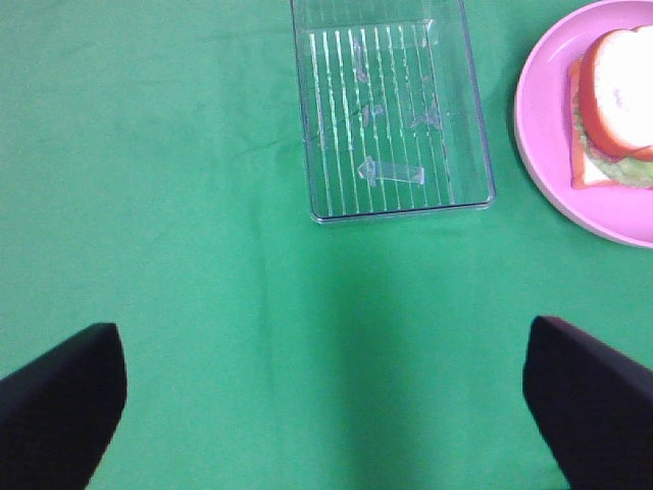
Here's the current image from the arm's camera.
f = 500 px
The gripper-frame move from the fingertips to the bread slice at 615,77 is 21.8cm right, 4.0cm up and 28.2cm forward.
With respect to the gripper tips, the lateral displacement of the plate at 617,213 is 23.6cm right.
The approach depth from the fingertips to the plate is about 27.3cm.
